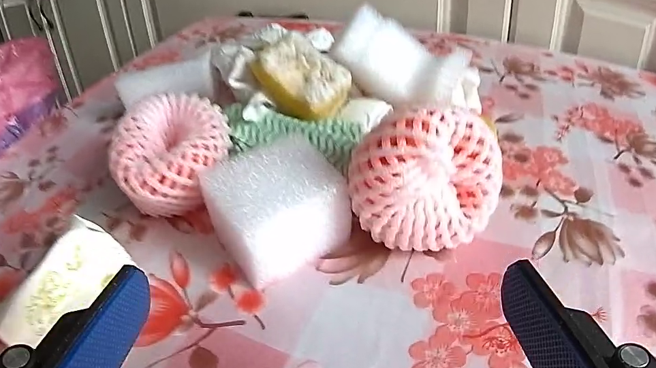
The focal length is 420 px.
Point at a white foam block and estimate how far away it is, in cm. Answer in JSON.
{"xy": [276, 201], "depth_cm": 21.6}
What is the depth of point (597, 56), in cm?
47.7
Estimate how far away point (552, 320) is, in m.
0.084
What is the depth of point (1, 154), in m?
0.366
